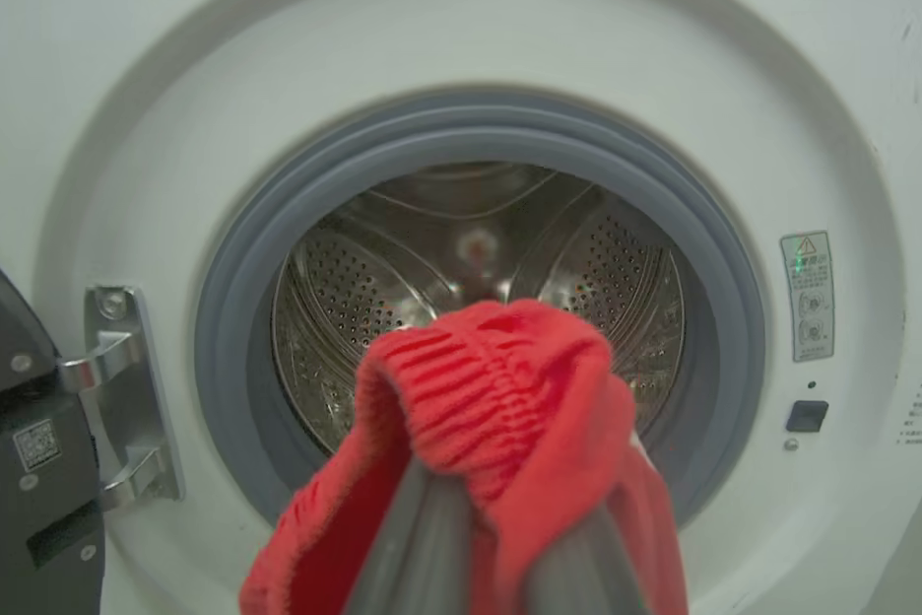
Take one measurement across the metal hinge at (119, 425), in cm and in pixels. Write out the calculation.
True span ≈ 12.2 cm
Edge pixels: (90, 289), (136, 500)
Span in the image = √((136 − 90)² + (500 − 289)²) = 216 px
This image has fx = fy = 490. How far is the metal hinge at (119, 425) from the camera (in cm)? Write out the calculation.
Depth = focal length × true span ÷ span in the image = 490 × 12.2 ÷ 216 = 27.7 cm
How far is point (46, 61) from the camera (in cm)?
20.1
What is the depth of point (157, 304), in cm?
26.3
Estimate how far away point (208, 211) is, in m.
0.246
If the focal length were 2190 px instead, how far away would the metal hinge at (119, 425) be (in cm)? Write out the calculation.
Depth = focal length × true span ÷ span in the image = 2190 × 12.2 ÷ 216 = 123.7 cm
